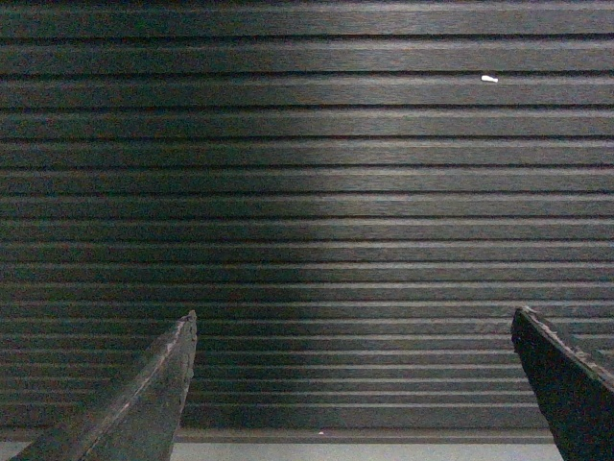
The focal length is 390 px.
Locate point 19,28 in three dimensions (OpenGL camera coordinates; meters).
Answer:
(-0.201, 0.143, -0.264)

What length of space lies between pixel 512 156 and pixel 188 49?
25.1 centimetres

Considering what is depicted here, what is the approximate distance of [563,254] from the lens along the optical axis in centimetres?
34.1

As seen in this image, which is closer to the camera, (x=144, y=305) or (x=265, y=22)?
(x=265, y=22)

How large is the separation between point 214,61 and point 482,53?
0.185m

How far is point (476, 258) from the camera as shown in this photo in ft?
1.130

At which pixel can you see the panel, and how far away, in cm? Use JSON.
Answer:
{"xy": [307, 192], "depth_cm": 31.2}

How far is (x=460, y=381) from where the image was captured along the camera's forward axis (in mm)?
416

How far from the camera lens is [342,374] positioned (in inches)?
16.26

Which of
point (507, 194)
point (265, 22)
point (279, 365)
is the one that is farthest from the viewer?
point (279, 365)

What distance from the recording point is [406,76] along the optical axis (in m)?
0.271

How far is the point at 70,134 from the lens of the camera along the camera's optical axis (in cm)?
29.3

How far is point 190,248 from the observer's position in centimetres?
33.9

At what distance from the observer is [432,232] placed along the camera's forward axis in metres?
0.332

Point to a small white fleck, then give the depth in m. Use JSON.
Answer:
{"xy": [489, 79], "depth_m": 0.272}

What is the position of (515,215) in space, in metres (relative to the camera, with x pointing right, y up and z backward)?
(0.169, 0.019, -0.324)

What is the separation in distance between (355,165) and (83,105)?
0.678 ft

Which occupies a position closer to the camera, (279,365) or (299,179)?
(299,179)
